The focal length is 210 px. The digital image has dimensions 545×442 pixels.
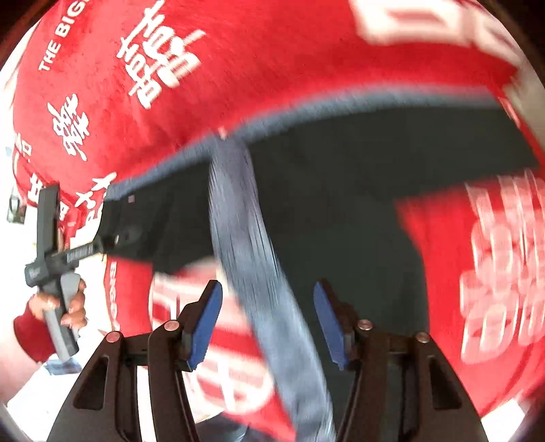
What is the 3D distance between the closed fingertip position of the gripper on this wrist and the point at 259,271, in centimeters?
9.2

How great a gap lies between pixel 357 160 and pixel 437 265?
136 millimetres

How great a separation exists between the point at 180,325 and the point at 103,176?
68.5 cm

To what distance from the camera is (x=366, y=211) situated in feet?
0.622

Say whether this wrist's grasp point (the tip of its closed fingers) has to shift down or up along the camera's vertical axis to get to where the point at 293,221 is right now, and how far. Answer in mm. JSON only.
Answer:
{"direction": "up", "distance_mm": 48}

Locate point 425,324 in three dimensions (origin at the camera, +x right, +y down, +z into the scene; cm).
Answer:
(14.6, 8.6, 14.0)

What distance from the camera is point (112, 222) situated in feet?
1.480

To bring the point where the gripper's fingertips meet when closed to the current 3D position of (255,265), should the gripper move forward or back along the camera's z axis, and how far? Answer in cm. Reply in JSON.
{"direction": "forward", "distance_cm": 9.2}

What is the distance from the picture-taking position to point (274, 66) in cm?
23.3

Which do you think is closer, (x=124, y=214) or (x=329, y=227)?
(x=329, y=227)

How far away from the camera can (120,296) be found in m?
0.370

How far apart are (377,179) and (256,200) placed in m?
0.138

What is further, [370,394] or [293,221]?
[293,221]

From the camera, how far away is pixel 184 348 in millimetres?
68

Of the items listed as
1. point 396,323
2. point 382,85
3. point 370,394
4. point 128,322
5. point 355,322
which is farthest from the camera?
point 128,322

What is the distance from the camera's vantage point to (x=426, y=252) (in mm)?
156

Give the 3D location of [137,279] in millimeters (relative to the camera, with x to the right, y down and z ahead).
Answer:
(-266, 94, 355)

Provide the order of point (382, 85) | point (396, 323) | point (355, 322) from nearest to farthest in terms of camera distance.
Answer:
point (355, 322)
point (396, 323)
point (382, 85)

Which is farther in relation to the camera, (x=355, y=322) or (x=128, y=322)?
(x=128, y=322)

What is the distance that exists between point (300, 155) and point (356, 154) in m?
0.066

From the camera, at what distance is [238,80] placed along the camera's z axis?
0.845 feet

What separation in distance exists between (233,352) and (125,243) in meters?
0.362

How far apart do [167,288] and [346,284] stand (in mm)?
272

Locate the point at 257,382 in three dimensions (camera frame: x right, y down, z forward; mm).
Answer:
(-14, 182, 206)

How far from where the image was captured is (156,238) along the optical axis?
13.95 inches

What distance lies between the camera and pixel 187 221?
12.60 inches

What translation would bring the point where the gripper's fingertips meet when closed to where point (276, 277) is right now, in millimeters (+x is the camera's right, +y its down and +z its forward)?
(7, 11, 87)
